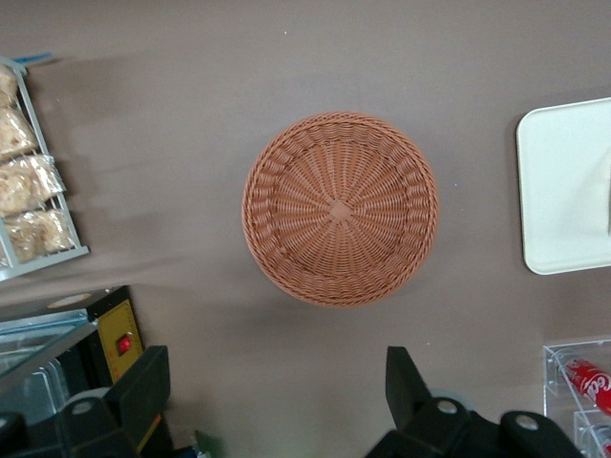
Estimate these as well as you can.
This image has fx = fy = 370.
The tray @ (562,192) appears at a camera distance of 590 millimeters.
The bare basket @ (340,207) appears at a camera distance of 594 millimeters.
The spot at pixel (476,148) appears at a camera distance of 586 millimeters.
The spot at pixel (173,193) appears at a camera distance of 614 millimeters.
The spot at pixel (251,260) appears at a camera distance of 627 millimeters.
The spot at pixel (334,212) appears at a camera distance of 595 millimeters.
